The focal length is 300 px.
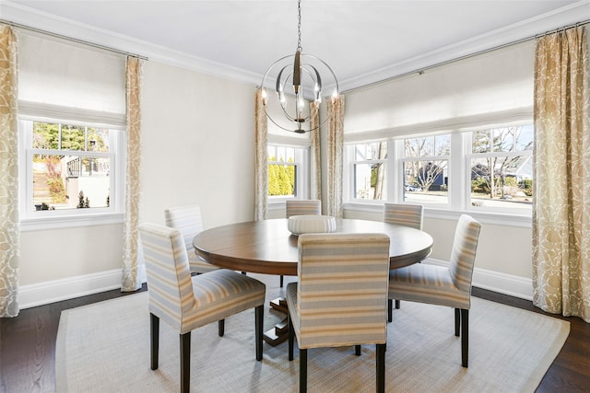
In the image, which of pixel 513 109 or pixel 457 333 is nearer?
pixel 457 333

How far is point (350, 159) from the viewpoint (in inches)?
192

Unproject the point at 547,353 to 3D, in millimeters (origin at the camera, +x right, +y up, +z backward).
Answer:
(1718, -1074, -2018)

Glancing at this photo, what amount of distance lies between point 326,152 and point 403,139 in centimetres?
125

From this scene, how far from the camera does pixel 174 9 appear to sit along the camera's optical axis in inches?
103

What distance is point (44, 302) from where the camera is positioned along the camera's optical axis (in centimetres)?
283

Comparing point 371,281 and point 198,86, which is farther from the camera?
point 198,86

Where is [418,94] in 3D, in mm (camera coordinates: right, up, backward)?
(1582, 1306, -3779)

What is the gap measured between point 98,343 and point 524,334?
319 centimetres

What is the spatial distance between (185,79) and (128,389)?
3.25 metres

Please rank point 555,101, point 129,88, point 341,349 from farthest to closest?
point 129,88
point 555,101
point 341,349

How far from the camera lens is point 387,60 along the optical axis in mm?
3756

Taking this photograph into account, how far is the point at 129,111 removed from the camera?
10.3ft

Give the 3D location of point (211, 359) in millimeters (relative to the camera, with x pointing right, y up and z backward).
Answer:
(-555, -1085, -1969)

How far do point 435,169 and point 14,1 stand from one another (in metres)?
4.57

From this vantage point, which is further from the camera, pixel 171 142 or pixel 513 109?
pixel 171 142

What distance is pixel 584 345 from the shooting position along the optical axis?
2127 millimetres

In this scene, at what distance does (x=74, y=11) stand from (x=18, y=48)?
0.60m

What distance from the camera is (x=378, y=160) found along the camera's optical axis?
445 centimetres

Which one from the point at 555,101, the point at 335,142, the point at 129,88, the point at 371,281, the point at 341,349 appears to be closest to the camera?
the point at 371,281

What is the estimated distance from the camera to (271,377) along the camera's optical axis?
178 centimetres

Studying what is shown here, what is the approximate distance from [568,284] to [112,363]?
3680 millimetres

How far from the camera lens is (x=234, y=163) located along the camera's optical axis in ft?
13.7
